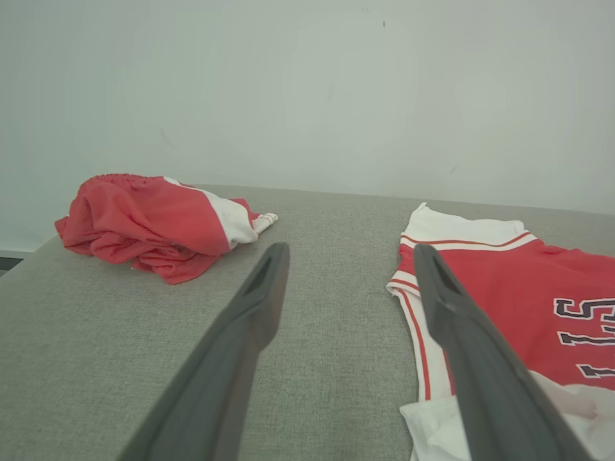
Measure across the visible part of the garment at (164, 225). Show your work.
Physical size ≈ 9.3 cm
Edge pixels: (151, 271), (177, 181)
Size in pixels = √((177 - 151)² + (271 - 181)²) = 94 px
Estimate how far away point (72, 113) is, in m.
0.594
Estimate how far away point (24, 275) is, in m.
0.290
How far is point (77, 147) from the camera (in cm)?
62.6
